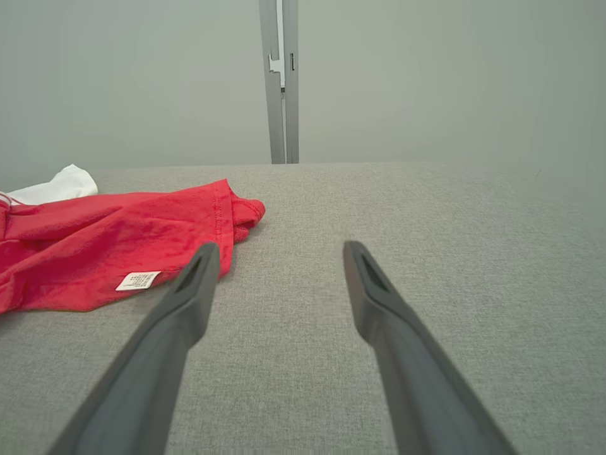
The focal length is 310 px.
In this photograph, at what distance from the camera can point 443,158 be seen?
82.2cm

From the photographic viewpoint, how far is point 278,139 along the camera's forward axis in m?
0.806

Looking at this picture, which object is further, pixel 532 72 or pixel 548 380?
pixel 532 72

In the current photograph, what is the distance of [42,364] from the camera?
217mm

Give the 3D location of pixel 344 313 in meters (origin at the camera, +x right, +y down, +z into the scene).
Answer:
(0.034, 0.070, 0.259)

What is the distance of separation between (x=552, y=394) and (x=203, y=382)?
9.21 inches

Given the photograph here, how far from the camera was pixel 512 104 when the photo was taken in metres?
0.738

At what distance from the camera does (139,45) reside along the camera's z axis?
67.2 cm

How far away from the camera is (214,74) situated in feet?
2.337

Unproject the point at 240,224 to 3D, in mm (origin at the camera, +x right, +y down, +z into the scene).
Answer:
(-67, -3, 327)

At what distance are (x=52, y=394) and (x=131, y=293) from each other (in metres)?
0.091

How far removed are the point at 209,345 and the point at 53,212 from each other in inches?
9.88

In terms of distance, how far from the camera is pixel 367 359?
230 mm

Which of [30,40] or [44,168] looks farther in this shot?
[44,168]

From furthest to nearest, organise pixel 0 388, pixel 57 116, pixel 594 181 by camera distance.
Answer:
1. pixel 594 181
2. pixel 57 116
3. pixel 0 388

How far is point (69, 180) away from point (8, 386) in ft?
0.984

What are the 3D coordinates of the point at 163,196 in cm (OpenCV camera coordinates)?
(-13.7, -3.1, 29.6)

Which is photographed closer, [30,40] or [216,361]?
[216,361]

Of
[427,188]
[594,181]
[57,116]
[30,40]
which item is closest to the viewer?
[427,188]

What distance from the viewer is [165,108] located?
750mm

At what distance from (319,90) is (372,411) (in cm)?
69.2

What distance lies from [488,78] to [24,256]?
2.895 feet

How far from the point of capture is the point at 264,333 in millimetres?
242
